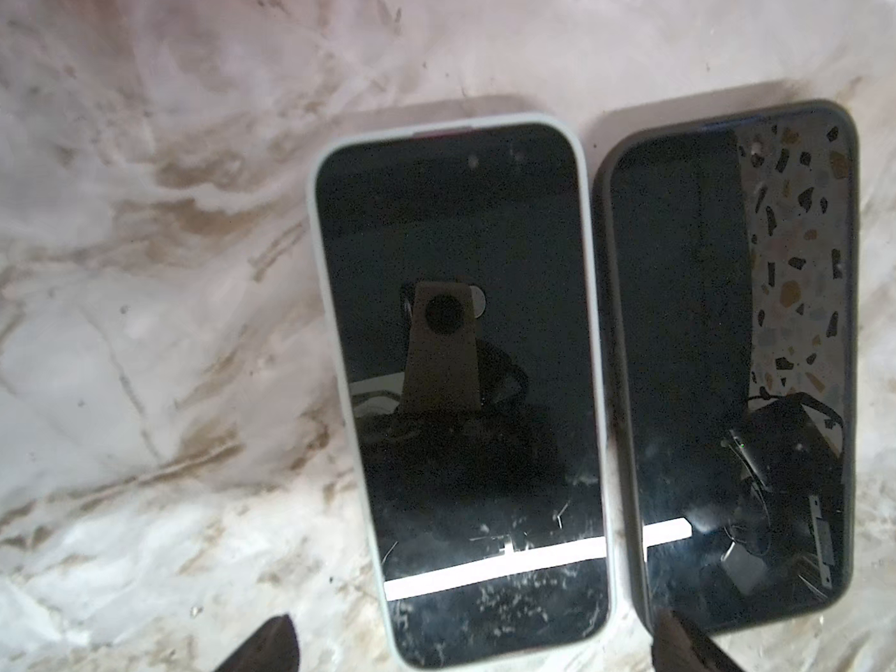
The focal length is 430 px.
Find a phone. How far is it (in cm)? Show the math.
Location: (449, 210)
Edge pixels: (438, 125), (515, 652)
Size in pixels = √((515 - 438)² + (652 - 125)²) = 533 px
Physical size ≈ 14.7 cm
Distance from the camera = focal length × physical size / size in pixels = 430 × 14.7 / 533 = 11.9 cm
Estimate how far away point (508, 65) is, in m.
0.120
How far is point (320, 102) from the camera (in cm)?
11.8
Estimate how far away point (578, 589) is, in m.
0.137
